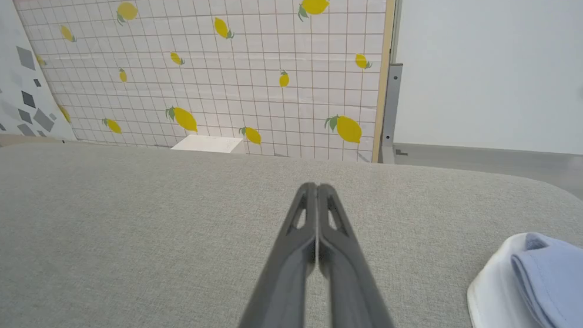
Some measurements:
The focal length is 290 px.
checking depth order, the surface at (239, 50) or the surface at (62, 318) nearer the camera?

surface at (62, 318)

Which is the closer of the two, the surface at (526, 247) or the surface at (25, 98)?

surface at (526, 247)

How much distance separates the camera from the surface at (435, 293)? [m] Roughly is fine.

0.24

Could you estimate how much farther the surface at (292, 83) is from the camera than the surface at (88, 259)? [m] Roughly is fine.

0.61

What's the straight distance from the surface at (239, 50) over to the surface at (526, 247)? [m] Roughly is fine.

0.86

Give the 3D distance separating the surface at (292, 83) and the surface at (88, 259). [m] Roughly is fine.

0.73

